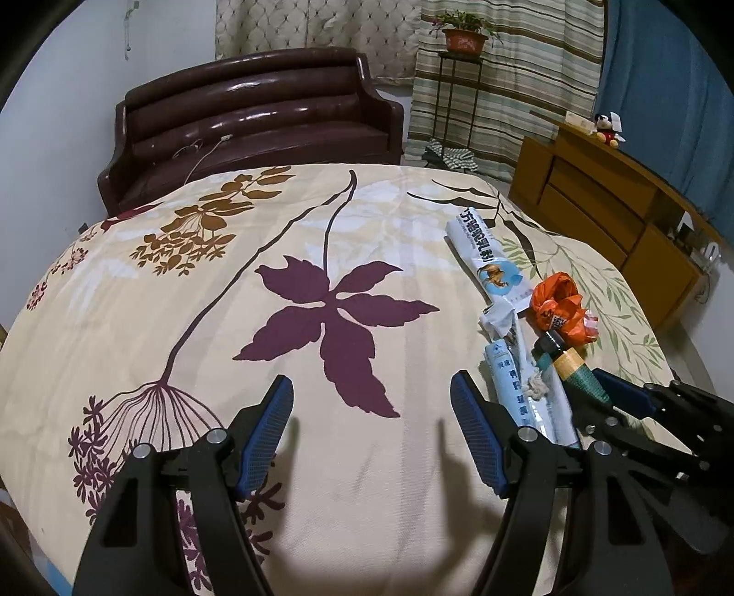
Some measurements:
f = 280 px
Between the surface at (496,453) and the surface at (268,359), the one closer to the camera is the surface at (496,453).
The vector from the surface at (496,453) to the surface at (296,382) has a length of 11.2 centimeters.
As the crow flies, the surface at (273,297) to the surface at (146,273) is 14.7 centimeters.
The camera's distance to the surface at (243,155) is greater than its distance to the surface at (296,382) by 109.0 centimeters.
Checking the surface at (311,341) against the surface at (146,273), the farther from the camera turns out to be the surface at (146,273).
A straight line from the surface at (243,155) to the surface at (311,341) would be 150.9 centimeters long.
